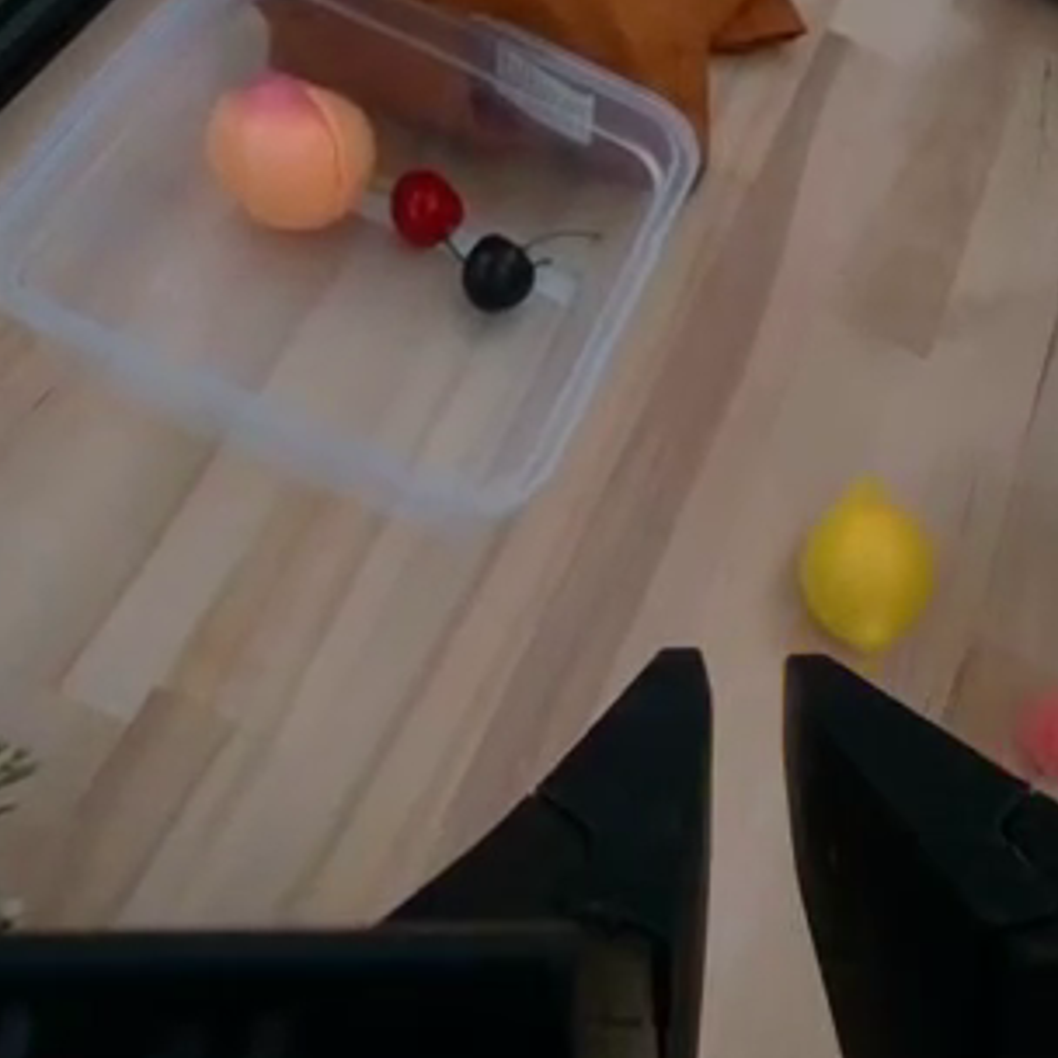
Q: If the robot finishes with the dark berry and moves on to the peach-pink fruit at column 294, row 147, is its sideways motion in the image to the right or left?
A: Left.
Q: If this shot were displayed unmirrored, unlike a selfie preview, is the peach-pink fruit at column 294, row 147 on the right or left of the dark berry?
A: Left.
